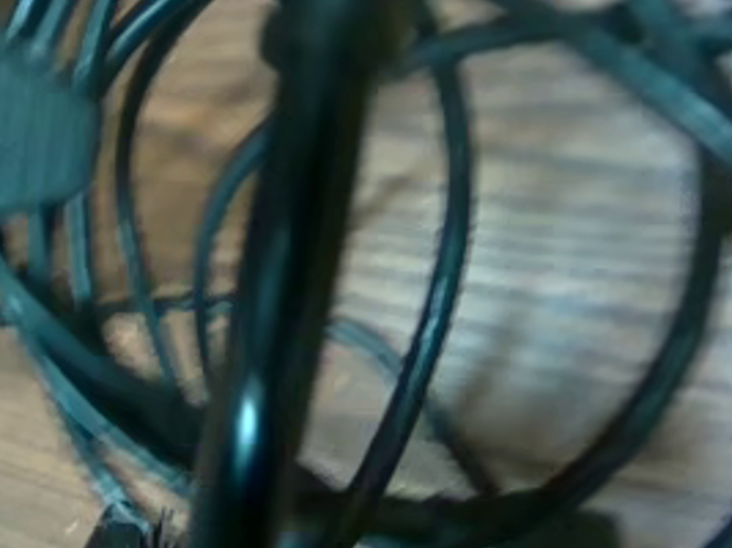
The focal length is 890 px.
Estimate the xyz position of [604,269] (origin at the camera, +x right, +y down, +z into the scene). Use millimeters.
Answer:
(50, -1, 203)

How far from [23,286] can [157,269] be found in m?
0.10

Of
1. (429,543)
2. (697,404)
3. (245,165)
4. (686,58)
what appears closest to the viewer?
(686,58)

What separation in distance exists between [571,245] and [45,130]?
0.401ft

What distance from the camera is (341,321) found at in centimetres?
21.7

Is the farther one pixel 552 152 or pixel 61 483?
pixel 61 483

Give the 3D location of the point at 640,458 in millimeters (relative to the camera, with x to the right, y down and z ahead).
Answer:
(55, 38, 199)

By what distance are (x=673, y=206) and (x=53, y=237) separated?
129 millimetres

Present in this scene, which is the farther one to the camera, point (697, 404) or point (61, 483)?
point (61, 483)

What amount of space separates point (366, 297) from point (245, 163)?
4.5cm

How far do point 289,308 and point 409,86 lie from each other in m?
0.16

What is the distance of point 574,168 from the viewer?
206 mm

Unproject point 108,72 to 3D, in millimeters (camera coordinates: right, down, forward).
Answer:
(-38, -30, 127)

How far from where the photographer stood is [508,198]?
209 millimetres

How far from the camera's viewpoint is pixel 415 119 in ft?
0.71

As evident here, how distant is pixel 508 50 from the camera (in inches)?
8.29

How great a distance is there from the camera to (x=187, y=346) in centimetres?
22.7

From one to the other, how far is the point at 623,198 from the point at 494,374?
47mm

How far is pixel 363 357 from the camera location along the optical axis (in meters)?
0.21

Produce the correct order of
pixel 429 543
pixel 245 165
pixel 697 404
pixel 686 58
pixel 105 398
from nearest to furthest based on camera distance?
pixel 686 58 → pixel 105 398 → pixel 429 543 → pixel 697 404 → pixel 245 165

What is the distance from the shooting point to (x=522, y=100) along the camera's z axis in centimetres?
21.0

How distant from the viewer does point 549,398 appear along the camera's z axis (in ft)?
0.67

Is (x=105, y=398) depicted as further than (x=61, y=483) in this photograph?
No
